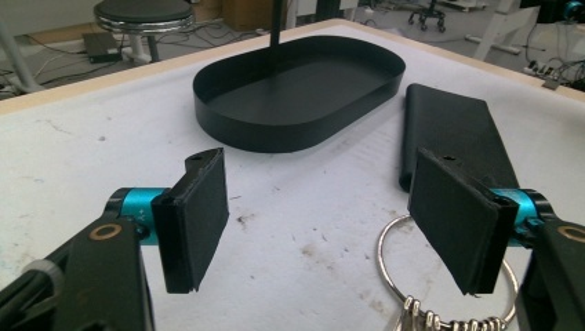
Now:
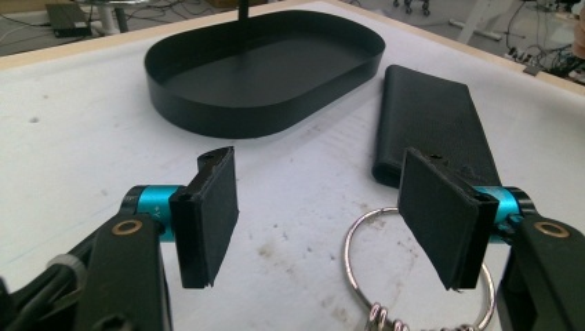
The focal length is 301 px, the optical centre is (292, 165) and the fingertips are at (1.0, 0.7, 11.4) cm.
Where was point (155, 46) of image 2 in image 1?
[201, 72]
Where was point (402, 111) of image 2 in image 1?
[424, 126]
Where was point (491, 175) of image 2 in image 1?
[512, 185]
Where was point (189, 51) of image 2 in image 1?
[228, 75]
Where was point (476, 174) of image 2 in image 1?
[497, 183]
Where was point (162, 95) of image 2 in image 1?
[207, 115]
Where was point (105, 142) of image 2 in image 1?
[162, 157]
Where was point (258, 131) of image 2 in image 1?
[293, 146]
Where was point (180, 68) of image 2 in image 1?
[219, 90]
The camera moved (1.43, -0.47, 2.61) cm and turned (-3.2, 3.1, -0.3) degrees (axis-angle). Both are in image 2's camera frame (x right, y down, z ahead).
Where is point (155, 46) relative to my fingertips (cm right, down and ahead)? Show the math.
Match in image 1: (201, 72)
Lens distortion: small
Corrected for the turn = (201, 72) rotated by (3.2, -3.1, 0.3) degrees = (181, 51)
Disparity in x = 181 - 155 = 26 px
Pixels from centre = 181 - 292 = -111 px
Depth = (focal length * move right - pixels from centre * move ahead) / disparity = (301 * 1.43 - (-111) * 2.61) / 26 = (430.43 - (-289.71)) / 26 = 720.14 / 26 = 27.7 cm
Right of the camera ~ -12.8 cm
Down from the camera ~ -11.1 cm
From the fingertips = (right, down, depth) - fingertips = (-12.8, -11.1, 27.7) - (1.0, 0.7, 11.4) = (-13.8, -11.8, 16.3) cm
Would the fingertips close on that exact spot? no
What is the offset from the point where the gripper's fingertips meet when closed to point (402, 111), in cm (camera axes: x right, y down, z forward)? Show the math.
Match in image 1: (424, 126)
Lens distortion: small
Corrected for the turn = (424, 126) rotated by (3.2, -3.1, 0.3) degrees = (406, 110)
Disparity in x = 406 - 402 = 4 px, too small to triangulate
Estimated depth ~ 26.8 cm
Right of the camera = (x - centre x) * depth / focal length = (402 - 292) * 26.8 / 301 = 9.8 cm
Down from the camera = (y - centre y) * depth / focal length = (111 - 165) * 26.8 / 301 = -4.8 cm
From the fingertips = (right, down, depth) - fingertips = (9.8, -4.8, 26.8) - (1.0, 0.7, 11.4) = (8.8, -5.5, 15.4) cm
Would the fingertips close on that exact spot? no
